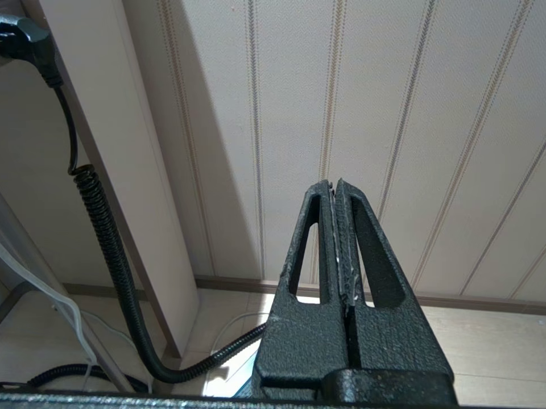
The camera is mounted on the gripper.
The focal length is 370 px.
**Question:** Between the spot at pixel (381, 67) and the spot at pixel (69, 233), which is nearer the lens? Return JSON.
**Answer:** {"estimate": "spot at pixel (381, 67)"}

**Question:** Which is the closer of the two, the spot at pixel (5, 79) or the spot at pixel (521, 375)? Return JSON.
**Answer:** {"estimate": "spot at pixel (5, 79)"}

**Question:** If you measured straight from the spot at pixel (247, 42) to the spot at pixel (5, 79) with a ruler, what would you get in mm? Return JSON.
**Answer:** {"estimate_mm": 387}

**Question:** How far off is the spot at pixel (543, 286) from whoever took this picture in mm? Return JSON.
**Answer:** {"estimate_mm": 804}

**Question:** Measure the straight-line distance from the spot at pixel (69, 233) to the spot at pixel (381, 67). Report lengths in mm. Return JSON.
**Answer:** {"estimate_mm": 729}

